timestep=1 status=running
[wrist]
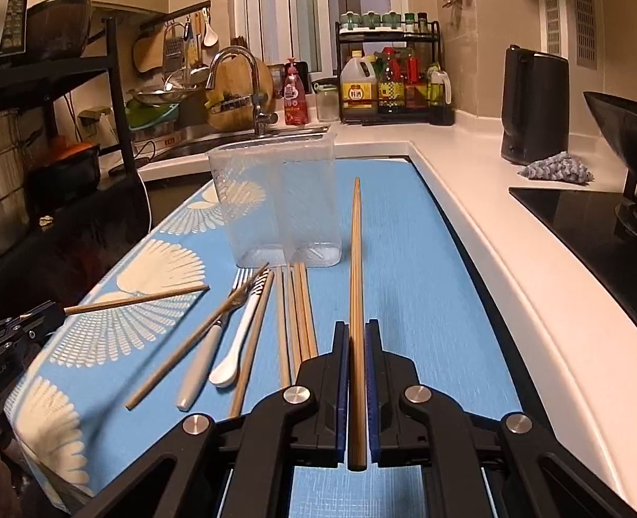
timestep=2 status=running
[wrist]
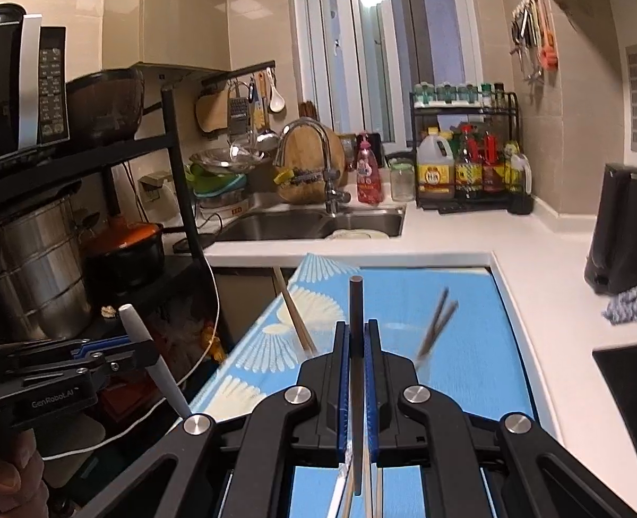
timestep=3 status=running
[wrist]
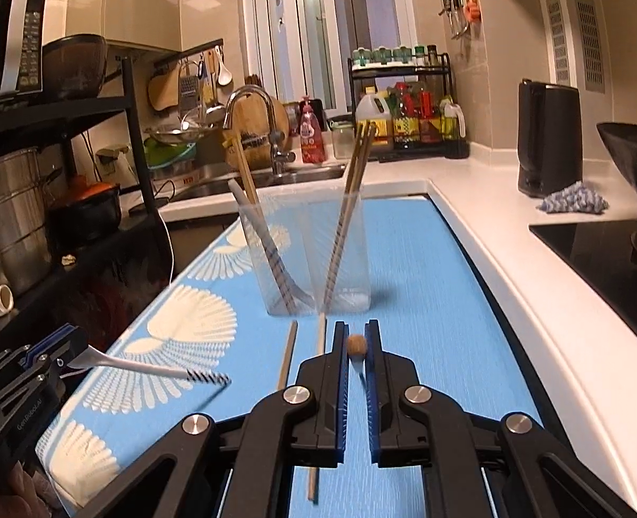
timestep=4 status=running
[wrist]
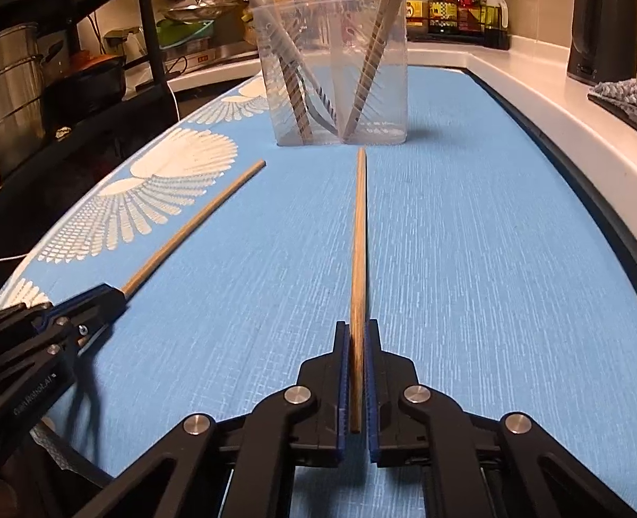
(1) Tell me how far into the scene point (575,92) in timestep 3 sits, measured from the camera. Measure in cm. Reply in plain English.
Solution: That's 43.3cm.
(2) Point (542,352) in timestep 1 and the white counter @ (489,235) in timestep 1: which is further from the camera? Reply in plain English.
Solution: The more distant is the white counter @ (489,235) in timestep 1.
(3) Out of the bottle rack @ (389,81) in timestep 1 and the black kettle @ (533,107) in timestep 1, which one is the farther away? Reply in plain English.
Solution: It would be the bottle rack.
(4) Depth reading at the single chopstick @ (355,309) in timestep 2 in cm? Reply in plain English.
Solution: Close to 12.0cm.
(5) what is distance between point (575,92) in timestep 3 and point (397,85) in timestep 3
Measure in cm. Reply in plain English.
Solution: ~77.5cm
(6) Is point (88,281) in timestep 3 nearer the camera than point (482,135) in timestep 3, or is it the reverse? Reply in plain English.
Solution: Point (88,281) in timestep 3 sits closer.
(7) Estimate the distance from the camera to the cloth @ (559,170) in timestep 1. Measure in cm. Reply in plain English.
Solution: Approximately 45.7cm.
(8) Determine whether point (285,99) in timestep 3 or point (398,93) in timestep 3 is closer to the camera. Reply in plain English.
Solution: It's point (398,93) in timestep 3.
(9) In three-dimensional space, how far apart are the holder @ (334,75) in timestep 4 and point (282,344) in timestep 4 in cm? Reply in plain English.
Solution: It comes to 25.3cm.
